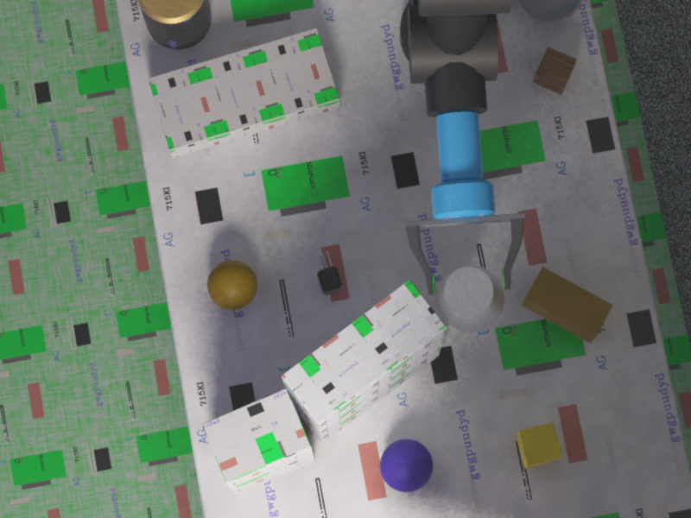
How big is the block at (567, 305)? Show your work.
Physical span ≈ 8.5 cm
Endpoints: (531, 285), (602, 324)
Apparent span = √((602 - 531)² + (324 - 285)²) = 81 px
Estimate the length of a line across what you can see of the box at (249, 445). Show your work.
Physical span ≈ 9.1 cm
Endpoints: (217, 459), (301, 424)
Apparent span = √((301 - 217)² + (459 - 424)²) = 91 px
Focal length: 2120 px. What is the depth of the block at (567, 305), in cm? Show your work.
Depth = focal length · physical span / apparent span = 2120 · 8.5 / 81 = 222.5 cm
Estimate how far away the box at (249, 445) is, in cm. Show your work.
Depth = focal length · physical span / apparent span = 2120 · 9.1 / 91 = 212.0 cm
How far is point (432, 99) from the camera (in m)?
2.085
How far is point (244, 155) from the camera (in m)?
2.340
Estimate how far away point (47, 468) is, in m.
2.945
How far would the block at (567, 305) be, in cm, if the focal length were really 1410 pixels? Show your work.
Depth = focal length · physical span / apparent span = 1410 · 8.5 / 81 = 148.0 cm
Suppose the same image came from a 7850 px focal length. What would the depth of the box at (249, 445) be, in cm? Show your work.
Depth = focal length · physical span / apparent span = 7850 · 9.1 / 91 = 785.0 cm
